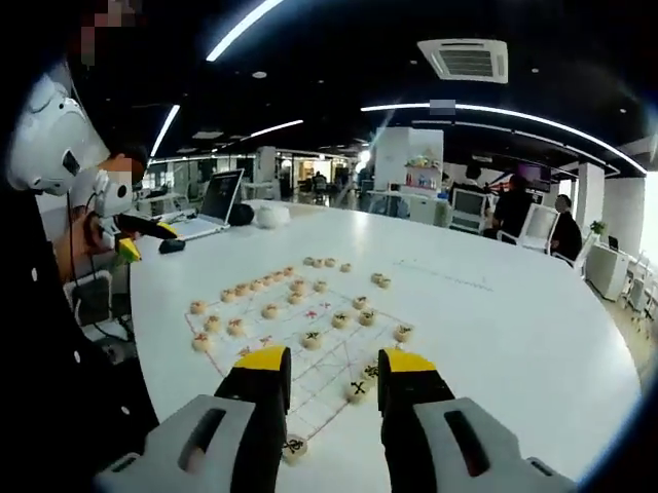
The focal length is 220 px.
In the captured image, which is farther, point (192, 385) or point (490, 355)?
point (490, 355)

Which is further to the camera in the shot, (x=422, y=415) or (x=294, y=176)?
(x=294, y=176)

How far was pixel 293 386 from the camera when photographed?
0.199 metres

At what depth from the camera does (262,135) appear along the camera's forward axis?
5391 millimetres

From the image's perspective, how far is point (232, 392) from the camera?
60 mm

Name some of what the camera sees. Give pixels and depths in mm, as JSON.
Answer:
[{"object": "laptop", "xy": [219, 197], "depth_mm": 863}]

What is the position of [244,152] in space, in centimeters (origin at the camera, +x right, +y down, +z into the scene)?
(-265.8, -283.3, 560.9)

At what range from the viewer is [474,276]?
465 millimetres

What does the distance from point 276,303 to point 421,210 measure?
126.52 inches

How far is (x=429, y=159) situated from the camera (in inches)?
138.73

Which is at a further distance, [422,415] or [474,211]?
[474,211]

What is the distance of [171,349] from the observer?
0.212 meters

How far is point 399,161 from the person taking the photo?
4.811 m

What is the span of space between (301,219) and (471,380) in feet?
3.123

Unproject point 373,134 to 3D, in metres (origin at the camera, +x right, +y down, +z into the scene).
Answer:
(1.071, -3.070, 5.210)

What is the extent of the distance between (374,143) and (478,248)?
5.215 metres

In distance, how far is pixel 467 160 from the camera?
4.832 m

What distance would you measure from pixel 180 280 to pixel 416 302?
0.495m
